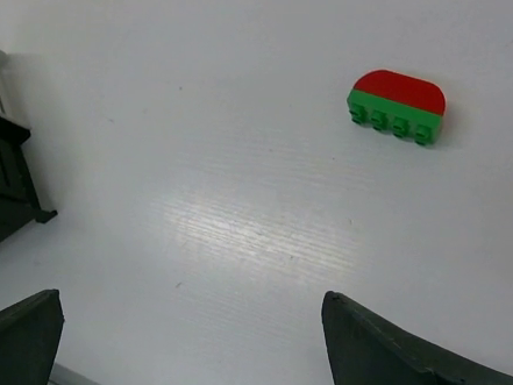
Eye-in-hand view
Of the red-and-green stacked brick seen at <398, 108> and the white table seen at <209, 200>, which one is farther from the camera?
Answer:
white table
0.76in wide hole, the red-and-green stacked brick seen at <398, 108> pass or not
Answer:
No.
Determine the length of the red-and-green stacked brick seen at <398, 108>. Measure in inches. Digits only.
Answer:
2.5
